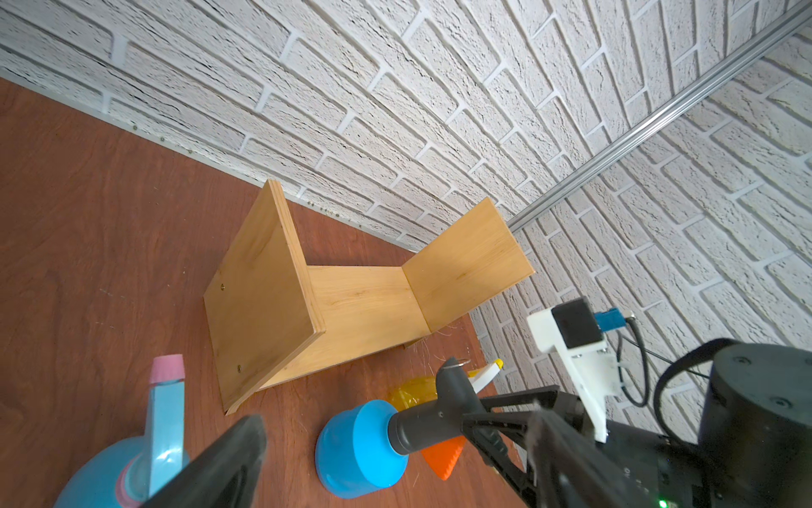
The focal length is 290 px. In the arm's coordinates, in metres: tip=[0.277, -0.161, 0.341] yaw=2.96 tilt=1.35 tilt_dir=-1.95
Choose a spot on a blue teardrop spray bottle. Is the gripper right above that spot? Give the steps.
Blue teardrop spray bottle: at (106, 475)
Spot straight below the gripper: below the image
Error right in the image ≈ -0.065 m
Error up in the image ≈ 0.013 m
Image right, in the arm's axes = (cos(yaw), sin(yaw)) = (cos(2.96), sin(2.96)) = (-0.984, 0.181)
Image up, in the arm's axes = (-sin(yaw), cos(yaw)) = (-0.181, -0.984)
Move = error right * image right + error up * image up = -0.065 * (-0.984, 0.181) + 0.013 * (-0.181, -0.984) = (0.062, -0.025) m
Target = tip + move = (0.277, -0.161) + (0.062, -0.025) = (0.339, -0.186) m
Distance to move = sqrt(0.062^2 + (-0.025)^2) = 0.067 m
Lined up (within 0.02 m)? 0.067 >= 0.02, so no
